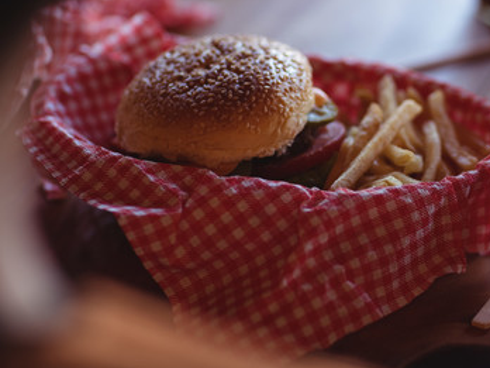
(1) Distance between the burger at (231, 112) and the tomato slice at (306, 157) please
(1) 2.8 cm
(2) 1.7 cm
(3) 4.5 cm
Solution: 3
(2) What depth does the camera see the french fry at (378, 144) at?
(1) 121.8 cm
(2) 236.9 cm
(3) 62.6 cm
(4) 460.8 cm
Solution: 3
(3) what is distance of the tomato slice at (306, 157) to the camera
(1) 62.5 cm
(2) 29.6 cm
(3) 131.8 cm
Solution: 1
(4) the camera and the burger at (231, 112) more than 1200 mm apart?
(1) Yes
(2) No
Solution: 2
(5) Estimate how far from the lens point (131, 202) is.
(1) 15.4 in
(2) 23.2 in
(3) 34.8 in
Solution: 2
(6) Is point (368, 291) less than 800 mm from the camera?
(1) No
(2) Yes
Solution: 2
